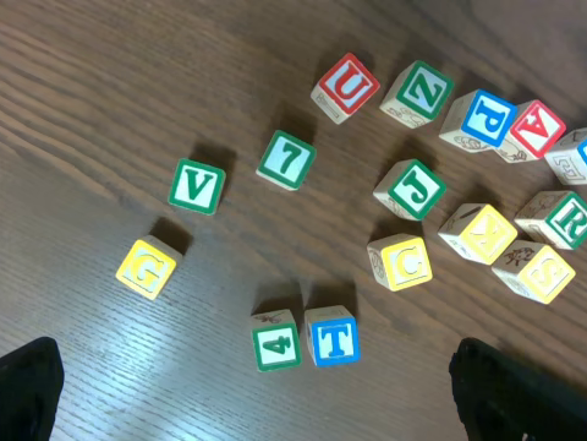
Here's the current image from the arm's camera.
If the B-sided cube at (535, 271) stays put and the yellow cube at (399, 251) is nudged sideways toward it, is the yellow cube at (399, 251) nudged left or right?
Answer:
Right.
To slide the B-sided cube at (535, 271) to the horizontal centre of the photo, which way should it move, right or left?
Answer:
Left.
